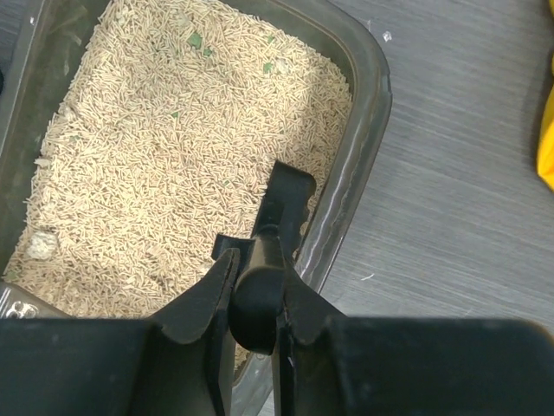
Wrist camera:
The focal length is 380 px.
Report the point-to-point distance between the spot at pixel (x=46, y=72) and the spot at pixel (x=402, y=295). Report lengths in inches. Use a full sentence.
In the real scene, the spot at pixel (x=46, y=72) and the spot at pixel (x=402, y=295) are separated by 13.5 inches, point to point.
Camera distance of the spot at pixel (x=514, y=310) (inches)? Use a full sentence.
The distance from the camera to the spot at pixel (x=514, y=310) is 13.5 inches.
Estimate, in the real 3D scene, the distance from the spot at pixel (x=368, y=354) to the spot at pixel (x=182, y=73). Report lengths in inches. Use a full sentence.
Measured point to point, the spot at pixel (x=368, y=354) and the spot at pixel (x=182, y=73) are 12.6 inches apart.
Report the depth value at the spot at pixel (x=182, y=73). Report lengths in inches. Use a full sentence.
The depth of the spot at pixel (x=182, y=73) is 12.3 inches.
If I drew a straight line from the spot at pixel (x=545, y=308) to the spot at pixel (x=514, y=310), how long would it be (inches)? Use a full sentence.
The distance separating the spot at pixel (x=545, y=308) and the spot at pixel (x=514, y=310) is roughly 1.1 inches.
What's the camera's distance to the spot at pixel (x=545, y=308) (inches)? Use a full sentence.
Looking through the camera, the spot at pixel (x=545, y=308) is about 13.5 inches away.
